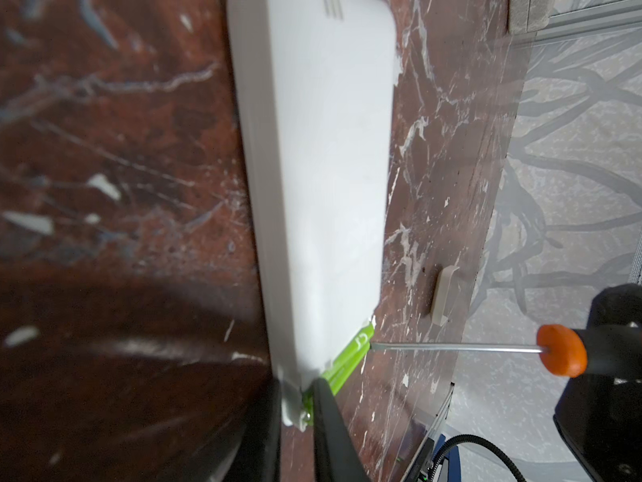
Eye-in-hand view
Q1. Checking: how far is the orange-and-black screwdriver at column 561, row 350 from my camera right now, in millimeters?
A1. 111 millimeters

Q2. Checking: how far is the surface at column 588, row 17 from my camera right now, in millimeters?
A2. 551 millimeters

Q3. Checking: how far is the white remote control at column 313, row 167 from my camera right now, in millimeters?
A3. 67 millimeters

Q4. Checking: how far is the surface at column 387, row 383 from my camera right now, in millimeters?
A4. 211 millimeters

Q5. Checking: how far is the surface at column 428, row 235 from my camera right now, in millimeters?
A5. 223 millimeters

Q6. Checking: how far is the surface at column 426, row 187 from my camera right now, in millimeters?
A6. 194 millimeters

